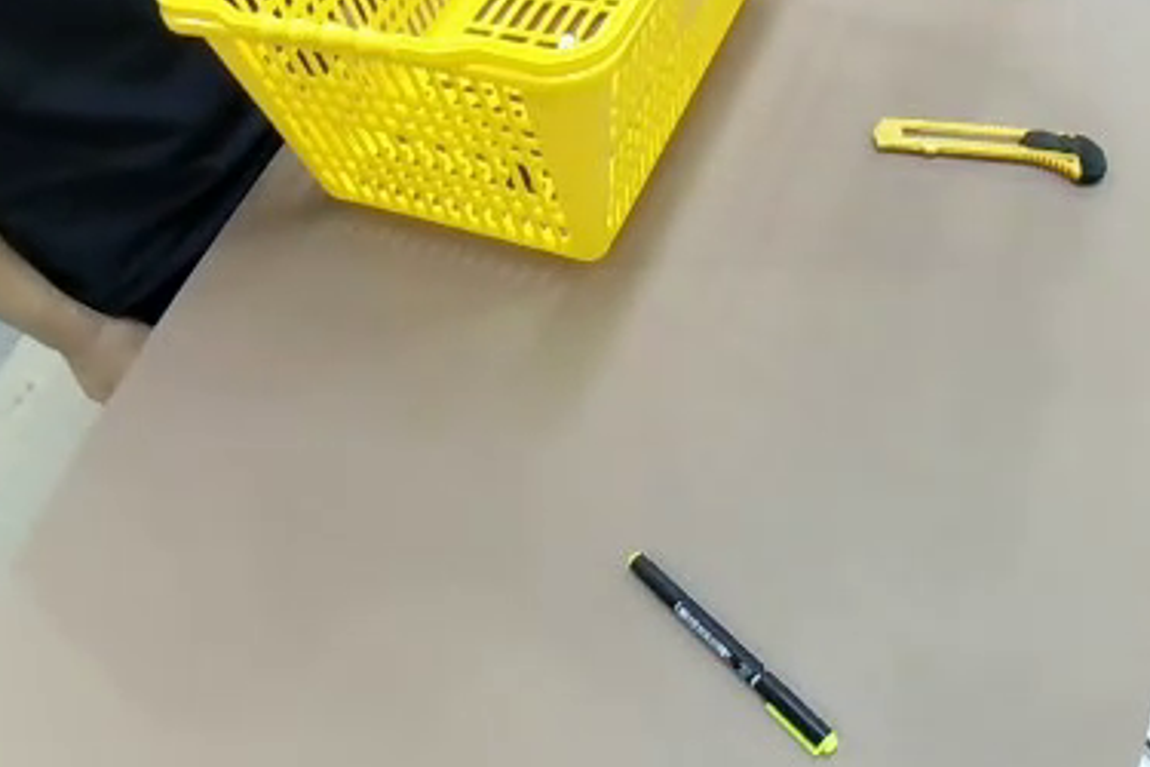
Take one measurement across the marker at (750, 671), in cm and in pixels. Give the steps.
Real size ≈ 13.4 cm
Opposite edges: (633, 553), (830, 751)
Size in the image = √((830 - 633)² + (751 - 553)²) = 279 px
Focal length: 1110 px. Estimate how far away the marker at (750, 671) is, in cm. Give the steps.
Depth = focal length × real size / size in the image = 1110 × 13.4 / 279 = 53.3 cm
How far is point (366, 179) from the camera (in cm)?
60.3
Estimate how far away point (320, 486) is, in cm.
57.5
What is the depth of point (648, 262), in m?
0.620
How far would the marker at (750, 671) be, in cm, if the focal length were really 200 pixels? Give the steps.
Depth = focal length × real size / size in the image = 200 × 13.4 / 279 = 9.6 cm
